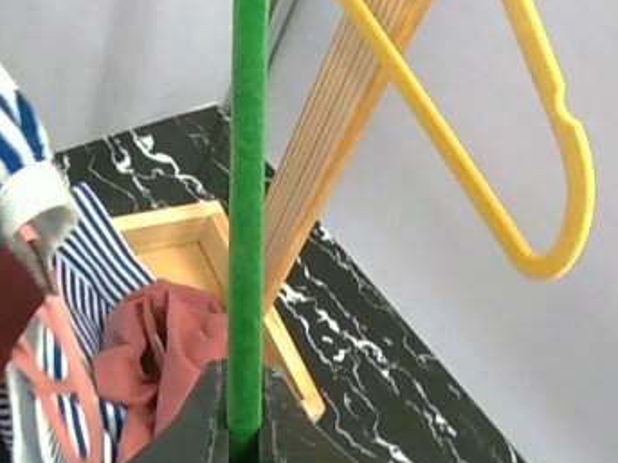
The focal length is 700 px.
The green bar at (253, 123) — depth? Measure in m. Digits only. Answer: 0.10
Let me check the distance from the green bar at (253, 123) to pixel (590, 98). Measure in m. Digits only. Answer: 0.55
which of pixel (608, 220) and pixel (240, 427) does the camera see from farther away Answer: pixel (608, 220)
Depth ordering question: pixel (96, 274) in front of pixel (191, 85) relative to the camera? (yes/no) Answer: yes
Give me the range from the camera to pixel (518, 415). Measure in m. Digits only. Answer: 0.73
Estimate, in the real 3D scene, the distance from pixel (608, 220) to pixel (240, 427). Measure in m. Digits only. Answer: 0.57
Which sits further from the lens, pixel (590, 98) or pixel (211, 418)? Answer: pixel (590, 98)
